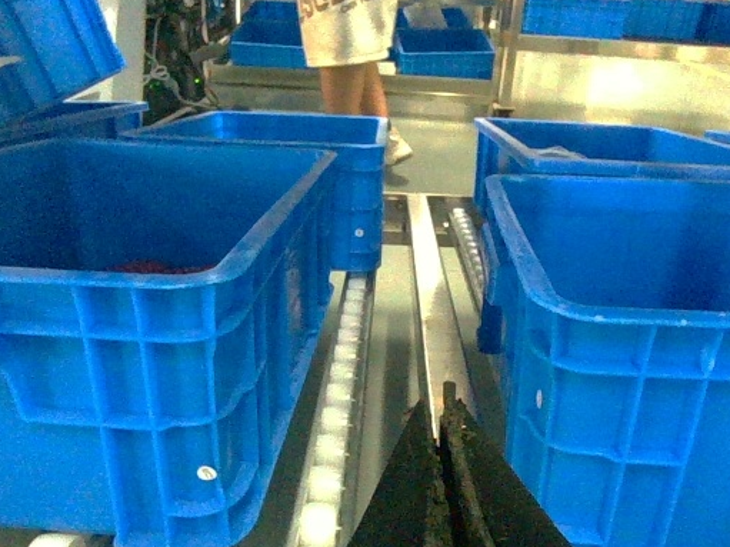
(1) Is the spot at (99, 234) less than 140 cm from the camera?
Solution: yes
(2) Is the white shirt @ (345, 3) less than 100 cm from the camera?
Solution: no
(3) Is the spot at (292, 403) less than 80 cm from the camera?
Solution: yes
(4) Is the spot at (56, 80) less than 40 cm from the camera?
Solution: no
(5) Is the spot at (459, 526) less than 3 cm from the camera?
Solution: no
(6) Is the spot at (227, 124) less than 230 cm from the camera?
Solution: yes
